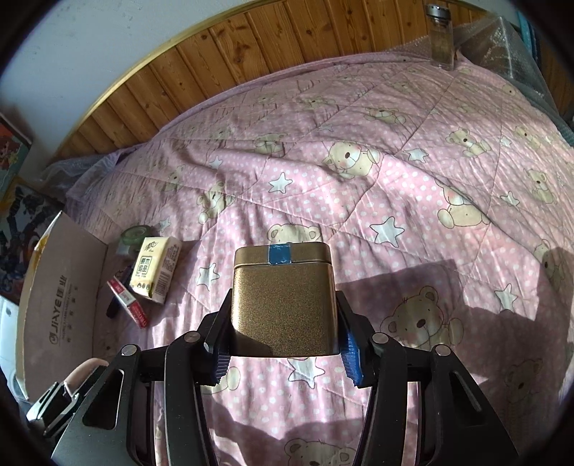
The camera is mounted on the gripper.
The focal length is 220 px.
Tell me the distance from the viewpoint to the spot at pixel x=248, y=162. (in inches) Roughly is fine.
approximately 11in
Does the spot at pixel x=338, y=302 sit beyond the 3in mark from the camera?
yes
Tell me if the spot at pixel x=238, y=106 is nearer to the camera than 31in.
yes
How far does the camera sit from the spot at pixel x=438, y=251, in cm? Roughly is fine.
approximately 15cm
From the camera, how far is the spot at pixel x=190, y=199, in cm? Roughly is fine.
approximately 29cm
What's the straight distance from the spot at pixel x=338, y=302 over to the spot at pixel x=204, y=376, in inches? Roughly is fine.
approximately 3in
